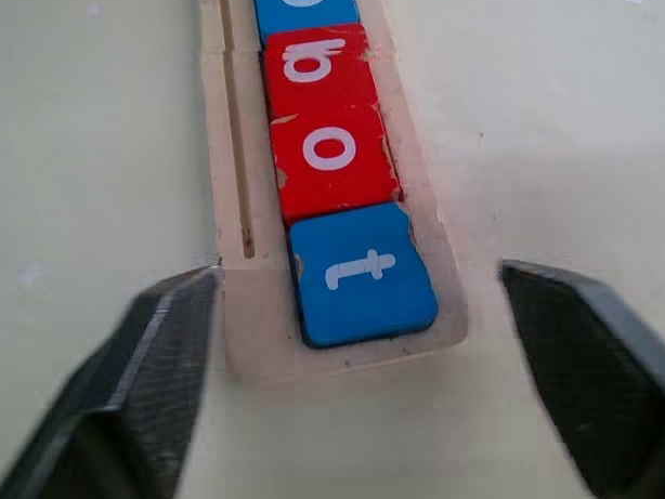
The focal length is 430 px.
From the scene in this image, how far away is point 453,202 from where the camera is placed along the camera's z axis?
4.80 inches

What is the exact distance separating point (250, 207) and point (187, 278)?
0.128 feet

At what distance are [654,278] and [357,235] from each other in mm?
80

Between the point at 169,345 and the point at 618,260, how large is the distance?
11.4 cm

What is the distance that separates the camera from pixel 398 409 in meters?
0.10

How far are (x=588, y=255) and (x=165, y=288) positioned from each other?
107mm

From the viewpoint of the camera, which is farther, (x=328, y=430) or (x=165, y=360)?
(x=328, y=430)

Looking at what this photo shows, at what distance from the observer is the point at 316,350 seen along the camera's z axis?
104 millimetres

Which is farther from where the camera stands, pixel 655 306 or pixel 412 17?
pixel 412 17

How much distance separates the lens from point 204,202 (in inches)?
4.87

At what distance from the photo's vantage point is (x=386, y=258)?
10.5cm

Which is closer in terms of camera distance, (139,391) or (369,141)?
(139,391)

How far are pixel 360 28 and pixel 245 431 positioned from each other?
12.1 cm

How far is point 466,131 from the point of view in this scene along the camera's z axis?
13.1cm

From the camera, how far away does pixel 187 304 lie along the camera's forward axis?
79 mm

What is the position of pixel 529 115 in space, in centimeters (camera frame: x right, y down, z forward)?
(6.1, -4.2, 13.3)

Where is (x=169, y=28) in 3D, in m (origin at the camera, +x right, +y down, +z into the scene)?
(-0.058, -0.079, 0.150)

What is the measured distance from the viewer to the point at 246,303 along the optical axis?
0.359ft

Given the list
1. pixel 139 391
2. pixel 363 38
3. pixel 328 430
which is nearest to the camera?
pixel 139 391

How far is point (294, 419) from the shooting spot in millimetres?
101

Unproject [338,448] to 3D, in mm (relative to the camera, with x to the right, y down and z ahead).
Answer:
(1, 46, 98)

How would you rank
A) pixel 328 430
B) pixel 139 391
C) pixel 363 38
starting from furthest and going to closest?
pixel 363 38
pixel 328 430
pixel 139 391
